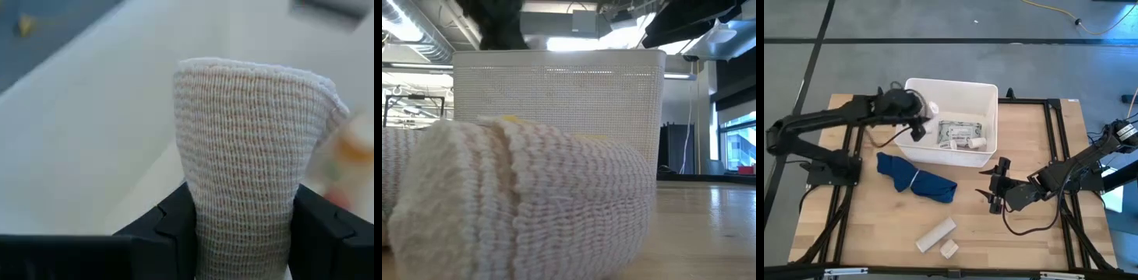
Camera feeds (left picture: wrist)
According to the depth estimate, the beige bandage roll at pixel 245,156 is seven centimetres from the camera.
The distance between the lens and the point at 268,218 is seven centimetres.
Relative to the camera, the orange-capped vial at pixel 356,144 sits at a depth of thirty-eight centimetres.
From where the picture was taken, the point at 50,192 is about forty centimetres away.
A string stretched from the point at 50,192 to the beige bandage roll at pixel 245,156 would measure forty centimetres.
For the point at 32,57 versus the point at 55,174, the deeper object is the point at 32,57.
